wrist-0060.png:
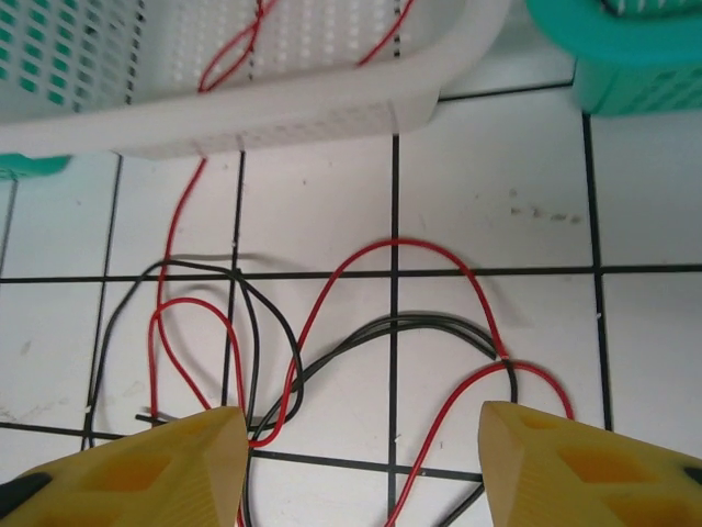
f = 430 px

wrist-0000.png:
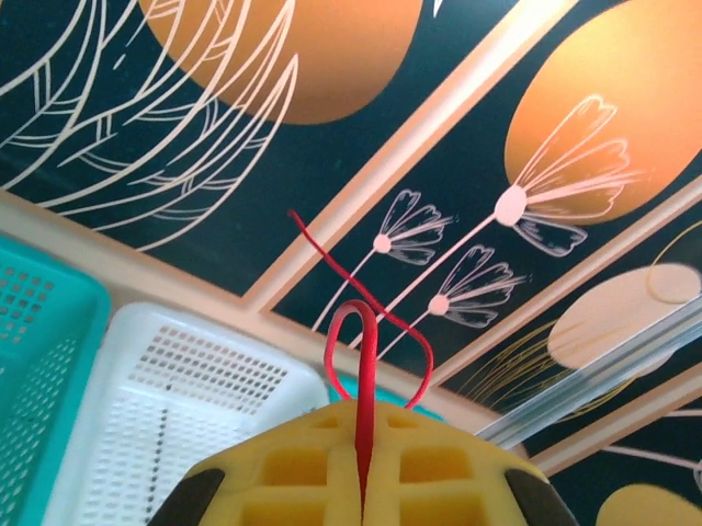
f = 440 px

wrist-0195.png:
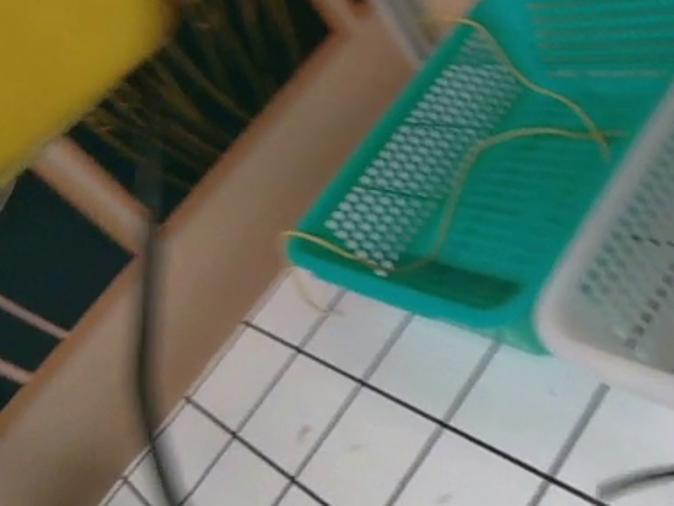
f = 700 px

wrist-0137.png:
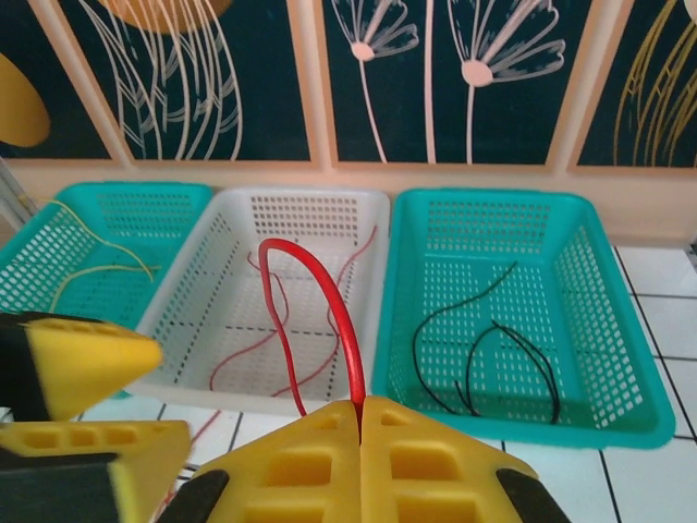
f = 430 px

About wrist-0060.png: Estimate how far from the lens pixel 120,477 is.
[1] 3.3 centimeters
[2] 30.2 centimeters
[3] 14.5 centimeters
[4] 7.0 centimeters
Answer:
4
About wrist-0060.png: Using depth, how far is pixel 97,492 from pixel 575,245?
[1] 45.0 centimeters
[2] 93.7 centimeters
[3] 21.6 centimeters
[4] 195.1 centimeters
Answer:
3
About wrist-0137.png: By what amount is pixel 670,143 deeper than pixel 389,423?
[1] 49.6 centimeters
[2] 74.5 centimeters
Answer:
1
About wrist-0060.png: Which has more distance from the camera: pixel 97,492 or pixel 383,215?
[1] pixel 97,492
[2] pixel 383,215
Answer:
2
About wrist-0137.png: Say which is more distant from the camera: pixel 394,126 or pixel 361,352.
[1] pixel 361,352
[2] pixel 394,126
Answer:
2
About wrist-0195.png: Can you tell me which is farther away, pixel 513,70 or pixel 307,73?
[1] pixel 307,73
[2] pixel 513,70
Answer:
1
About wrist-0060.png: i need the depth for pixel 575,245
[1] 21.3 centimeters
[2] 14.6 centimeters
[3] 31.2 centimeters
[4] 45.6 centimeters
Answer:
1
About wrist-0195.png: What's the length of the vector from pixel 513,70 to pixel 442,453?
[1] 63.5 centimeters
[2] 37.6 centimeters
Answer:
2
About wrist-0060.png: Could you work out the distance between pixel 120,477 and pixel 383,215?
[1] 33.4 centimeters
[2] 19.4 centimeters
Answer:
2
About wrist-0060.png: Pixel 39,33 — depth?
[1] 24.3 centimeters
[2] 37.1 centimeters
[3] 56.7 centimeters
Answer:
1
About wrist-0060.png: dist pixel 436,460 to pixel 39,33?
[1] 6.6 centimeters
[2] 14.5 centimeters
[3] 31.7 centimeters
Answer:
3
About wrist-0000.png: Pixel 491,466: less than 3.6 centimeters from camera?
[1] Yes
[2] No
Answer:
2
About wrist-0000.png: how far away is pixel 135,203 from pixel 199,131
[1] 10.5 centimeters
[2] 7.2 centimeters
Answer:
1
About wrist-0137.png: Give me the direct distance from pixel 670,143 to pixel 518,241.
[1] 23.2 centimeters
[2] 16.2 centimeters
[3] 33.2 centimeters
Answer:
1
